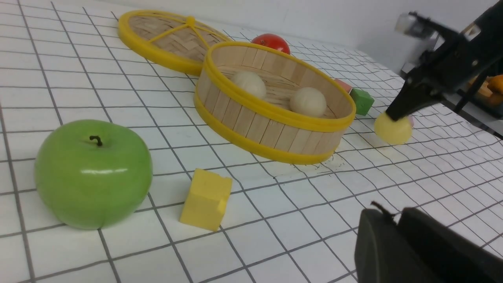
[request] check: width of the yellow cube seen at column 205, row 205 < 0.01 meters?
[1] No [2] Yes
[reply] 1
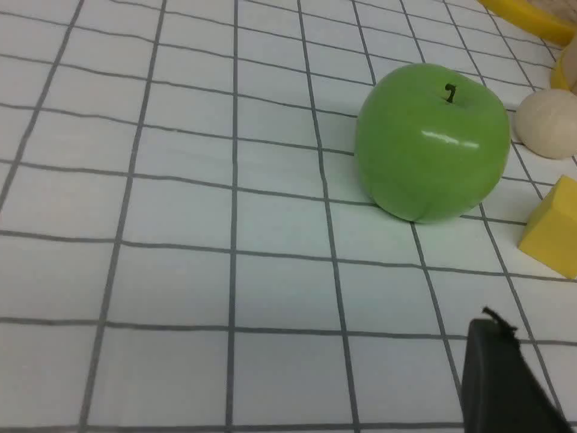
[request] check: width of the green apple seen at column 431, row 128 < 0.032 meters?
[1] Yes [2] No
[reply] 2
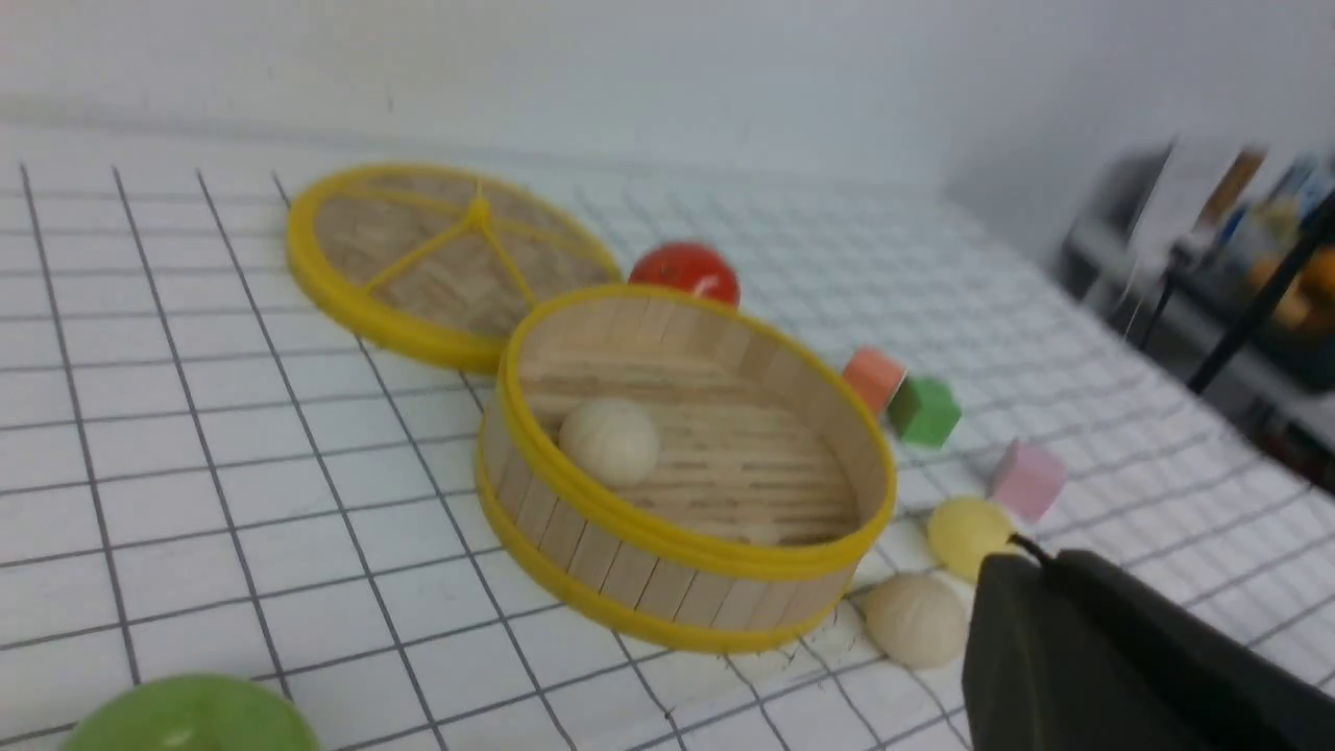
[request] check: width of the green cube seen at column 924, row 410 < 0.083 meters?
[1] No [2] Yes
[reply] 2
